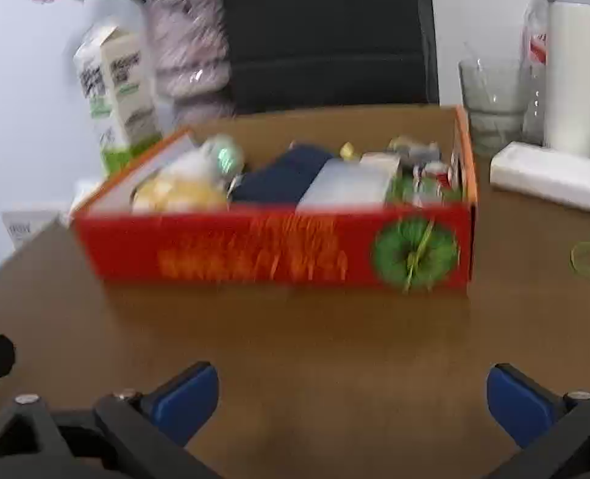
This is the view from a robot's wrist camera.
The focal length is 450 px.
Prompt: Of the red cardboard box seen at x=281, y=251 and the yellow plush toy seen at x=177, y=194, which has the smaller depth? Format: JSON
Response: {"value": "red cardboard box"}

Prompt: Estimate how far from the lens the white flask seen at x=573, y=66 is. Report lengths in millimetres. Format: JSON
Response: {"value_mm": 372}

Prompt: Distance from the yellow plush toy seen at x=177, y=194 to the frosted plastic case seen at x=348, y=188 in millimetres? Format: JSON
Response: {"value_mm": 157}

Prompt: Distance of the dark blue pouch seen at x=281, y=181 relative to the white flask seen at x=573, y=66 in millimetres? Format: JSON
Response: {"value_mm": 317}

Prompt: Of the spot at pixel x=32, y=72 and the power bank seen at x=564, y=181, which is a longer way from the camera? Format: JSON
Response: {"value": "spot at pixel x=32, y=72"}

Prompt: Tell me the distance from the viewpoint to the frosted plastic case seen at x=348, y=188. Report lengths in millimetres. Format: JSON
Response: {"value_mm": 368}

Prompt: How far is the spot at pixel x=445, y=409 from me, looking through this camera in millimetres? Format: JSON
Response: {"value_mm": 226}

